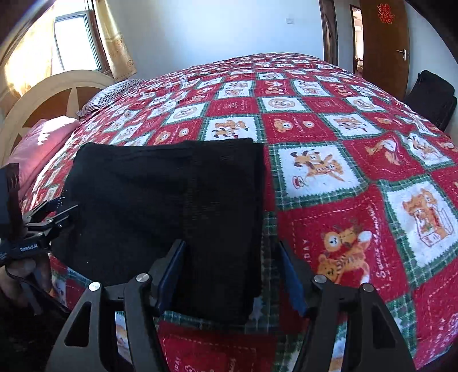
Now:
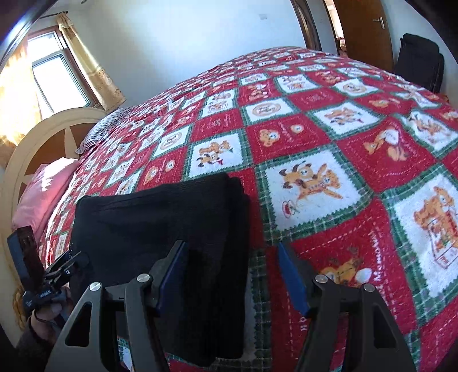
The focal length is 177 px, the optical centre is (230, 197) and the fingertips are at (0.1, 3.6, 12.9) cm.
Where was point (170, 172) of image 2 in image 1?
[184, 137]
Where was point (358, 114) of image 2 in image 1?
[363, 124]
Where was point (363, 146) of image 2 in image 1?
[364, 149]
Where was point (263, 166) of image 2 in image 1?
[277, 146]
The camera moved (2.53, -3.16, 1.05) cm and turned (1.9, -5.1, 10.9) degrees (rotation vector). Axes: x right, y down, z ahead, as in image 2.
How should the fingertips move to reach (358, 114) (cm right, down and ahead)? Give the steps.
Same point in image 1: (363, 124)
Lens distortion: too large to triangulate
Estimated depth ≈ 17.6 cm
Right of the camera ≈ 17.8 cm
Down from the camera ≈ -11.5 cm
From the fingertips = (right, down, depth) - fingertips = (17.8, -11.5, 17.6) - (0.1, 3.6, 12.9) = (17.7, -15.1, 4.7) cm
Between the fingers? no
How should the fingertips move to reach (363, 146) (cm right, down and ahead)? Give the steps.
Same point in image 1: (364, 149)
Lens distortion: too large to triangulate
Estimated depth ≈ 13.7 cm
Right of the camera ≈ 13.5 cm
Down from the camera ≈ -5.1 cm
From the fingertips = (right, down, depth) - fingertips = (13.5, -5.1, 13.7) - (0.1, 3.6, 12.9) = (13.4, -8.7, 0.8) cm
Between the fingers? no
